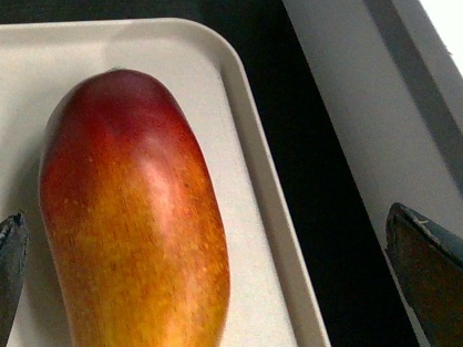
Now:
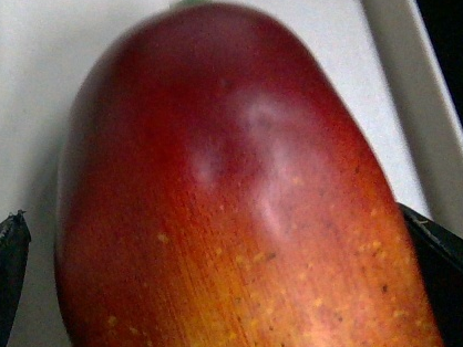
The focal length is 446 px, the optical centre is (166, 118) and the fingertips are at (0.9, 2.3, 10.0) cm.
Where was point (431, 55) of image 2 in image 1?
[254, 108]
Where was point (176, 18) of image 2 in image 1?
[106, 75]
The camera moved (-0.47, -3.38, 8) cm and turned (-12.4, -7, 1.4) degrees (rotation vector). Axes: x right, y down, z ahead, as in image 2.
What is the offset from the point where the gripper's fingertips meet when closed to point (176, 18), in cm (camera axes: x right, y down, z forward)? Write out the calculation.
Match in image 1: (106, 75)
Lens distortion: small
Corrected for the turn = (106, 75) rotated by (12.4, 7, -1.4) degrees = (157, -24)
Parallax in y = -24 - 18 = -42 px
Pixels from centre = -24 - 118 = -142 px
Depth = (focal length × move down - pixels from centre × move ahead) / parallax = (446 × (-3.38) - (-142) × 8) / (-42) = (-1507.48 - (-1136)) / (-42) = -371.48 / (-42) = 8.8 cm
Right of the camera = (x - centre x) × depth / focal length = (176 - 166) × 8.8 / 446 = 0.2 cm
Down from the camera = (y - centre y) × depth / focal length = (18 - 118) × 8.8 / 446 = -2.0 cm
From the fingertips = (right, down, depth) - fingertips = (0.2, -2.0, 8.8) - (0.9, 2.3, 10.0) = (-0.7, -4.3, -1.2) cm
Between the fingers? no
